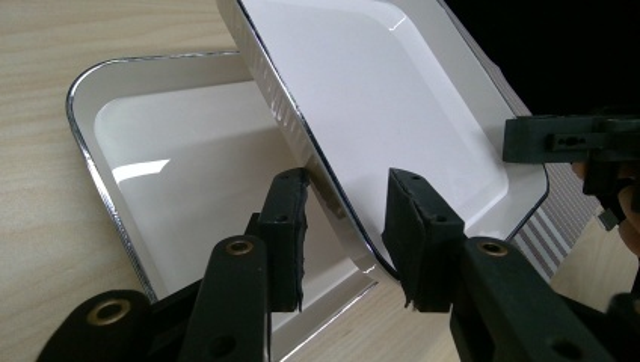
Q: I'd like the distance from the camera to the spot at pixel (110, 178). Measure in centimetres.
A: The camera is 14.4 centimetres from the spot at pixel (110, 178).
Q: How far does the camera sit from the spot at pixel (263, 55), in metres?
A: Its depth is about 0.101 metres.
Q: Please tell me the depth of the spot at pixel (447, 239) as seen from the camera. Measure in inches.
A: Looks like 2.8 inches.
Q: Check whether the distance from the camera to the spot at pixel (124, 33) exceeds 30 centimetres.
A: No
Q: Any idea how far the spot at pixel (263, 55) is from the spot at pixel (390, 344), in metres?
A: My estimate is 0.163 metres.
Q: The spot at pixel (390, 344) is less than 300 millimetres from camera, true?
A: Yes
